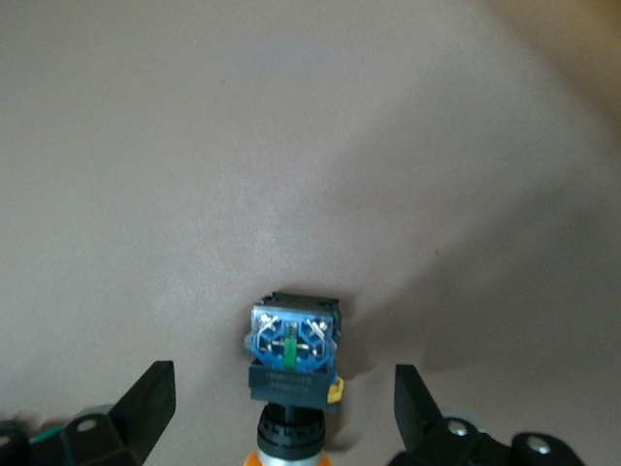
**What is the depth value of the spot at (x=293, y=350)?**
About 0.146 m.

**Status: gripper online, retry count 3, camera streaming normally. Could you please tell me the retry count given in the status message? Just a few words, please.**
The retry count is 3.

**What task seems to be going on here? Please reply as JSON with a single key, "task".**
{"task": "positioning the gripper around a small electrical-looking component, probably to pick it up"}

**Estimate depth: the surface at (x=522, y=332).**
It's about 0.161 m away.

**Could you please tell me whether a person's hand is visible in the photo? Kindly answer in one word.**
No

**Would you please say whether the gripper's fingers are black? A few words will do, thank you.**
Yes, they are black.

